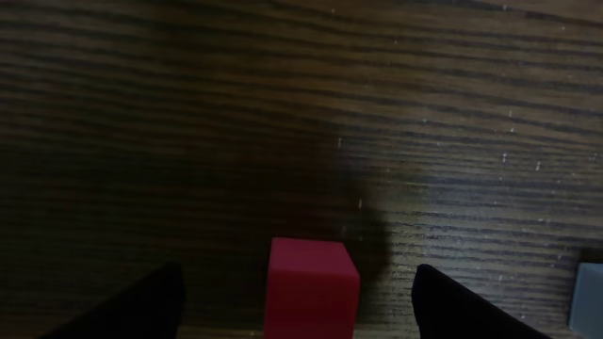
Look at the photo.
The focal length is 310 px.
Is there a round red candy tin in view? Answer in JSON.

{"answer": false}

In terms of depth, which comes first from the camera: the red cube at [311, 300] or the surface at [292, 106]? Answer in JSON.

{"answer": "red cube at [311, 300]"}

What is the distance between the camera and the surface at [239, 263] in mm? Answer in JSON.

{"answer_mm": 112}

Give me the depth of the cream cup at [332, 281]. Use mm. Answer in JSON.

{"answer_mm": null}

